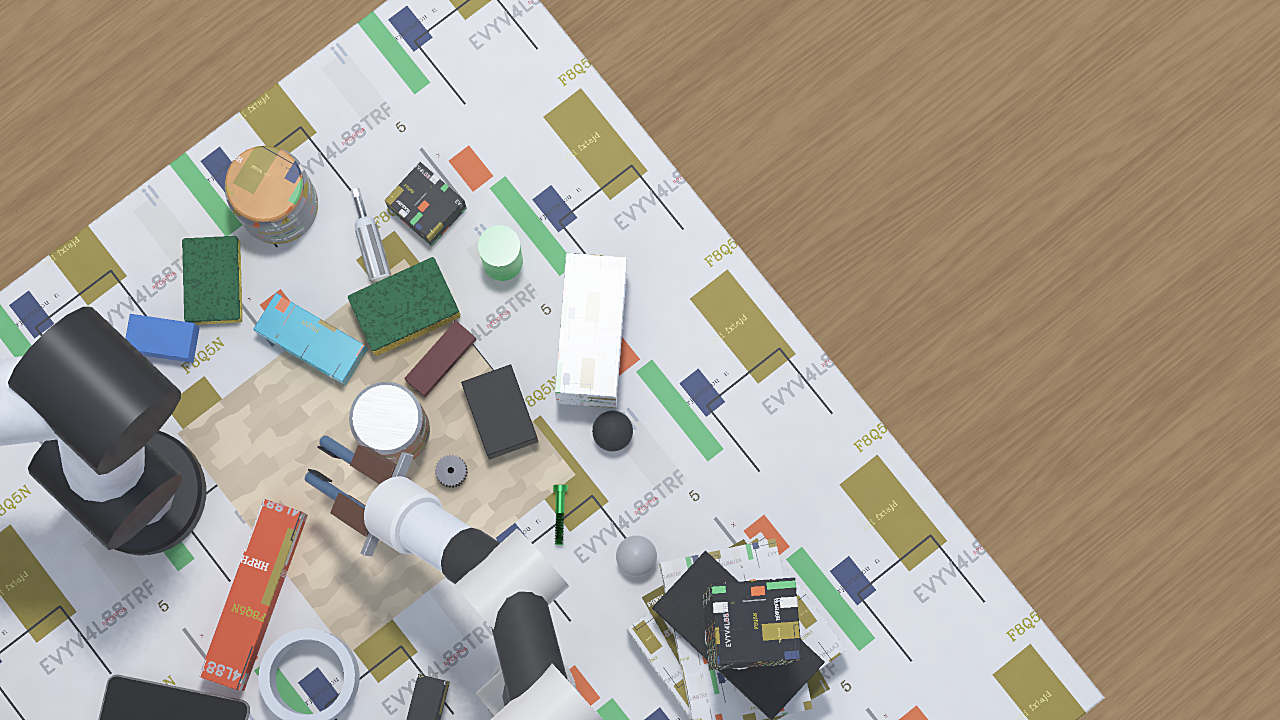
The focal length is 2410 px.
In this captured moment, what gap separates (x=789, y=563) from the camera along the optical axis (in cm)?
251.9

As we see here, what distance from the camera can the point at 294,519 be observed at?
2.482 m

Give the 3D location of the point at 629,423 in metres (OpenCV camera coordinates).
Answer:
(-0.011, 0.066, 2.508)

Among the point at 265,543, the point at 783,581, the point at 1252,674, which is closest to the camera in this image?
the point at 783,581

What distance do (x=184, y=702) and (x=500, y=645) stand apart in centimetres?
50.2

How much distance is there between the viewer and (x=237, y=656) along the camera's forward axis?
2.461 m

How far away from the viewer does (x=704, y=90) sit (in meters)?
3.531

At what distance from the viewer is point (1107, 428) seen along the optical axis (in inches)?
136.39

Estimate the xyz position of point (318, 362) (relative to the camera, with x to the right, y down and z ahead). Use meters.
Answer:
(-0.335, 0.003, 2.512)

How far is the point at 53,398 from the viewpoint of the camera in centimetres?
203.7

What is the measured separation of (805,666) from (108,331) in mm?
771

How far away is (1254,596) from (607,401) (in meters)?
1.340

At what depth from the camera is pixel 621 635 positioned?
2506 millimetres

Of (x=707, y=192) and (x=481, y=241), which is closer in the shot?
(x=481, y=241)

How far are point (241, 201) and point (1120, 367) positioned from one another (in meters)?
1.510

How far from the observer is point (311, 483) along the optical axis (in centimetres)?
237.2

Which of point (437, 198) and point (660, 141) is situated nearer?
point (437, 198)
